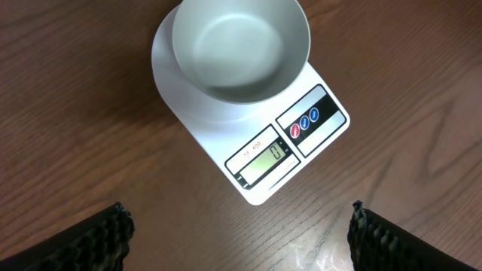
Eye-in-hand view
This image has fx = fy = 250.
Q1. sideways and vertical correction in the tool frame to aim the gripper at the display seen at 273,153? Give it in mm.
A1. Move the gripper 34 mm right and 64 mm down.

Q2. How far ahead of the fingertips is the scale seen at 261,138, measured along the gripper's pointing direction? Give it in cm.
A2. Estimated 16.7 cm.

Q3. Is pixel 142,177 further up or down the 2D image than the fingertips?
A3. Pixel 142,177 is further up in the 2D image.

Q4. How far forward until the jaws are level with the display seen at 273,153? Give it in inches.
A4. 6.3 in along the approach axis.

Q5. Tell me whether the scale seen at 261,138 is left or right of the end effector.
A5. Right, as far as I can tell.

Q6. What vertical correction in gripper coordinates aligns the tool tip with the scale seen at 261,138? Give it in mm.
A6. For the arm to point straight at the scale seen at 261,138, its up/down shift in the end effector's frame is 48 mm down.

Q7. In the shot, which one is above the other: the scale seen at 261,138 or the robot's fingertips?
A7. The scale seen at 261,138 appears above the robot's fingertips in the shot.

